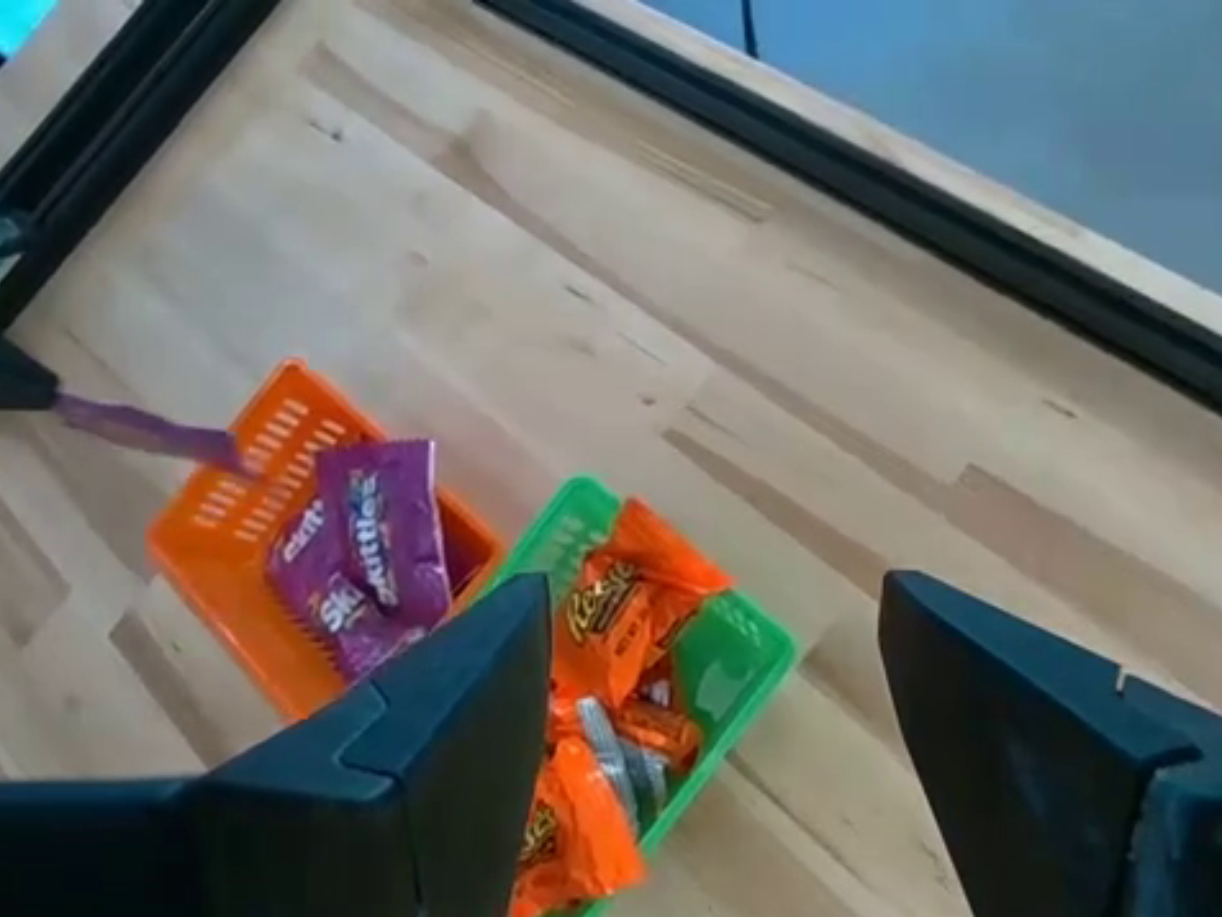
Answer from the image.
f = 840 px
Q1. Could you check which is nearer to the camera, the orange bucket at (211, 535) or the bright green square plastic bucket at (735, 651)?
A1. the bright green square plastic bucket

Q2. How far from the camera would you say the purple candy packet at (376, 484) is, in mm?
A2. 363 mm

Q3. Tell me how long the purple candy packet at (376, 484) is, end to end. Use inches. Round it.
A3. 3 in

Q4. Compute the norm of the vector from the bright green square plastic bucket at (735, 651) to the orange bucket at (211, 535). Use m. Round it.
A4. 0.26 m

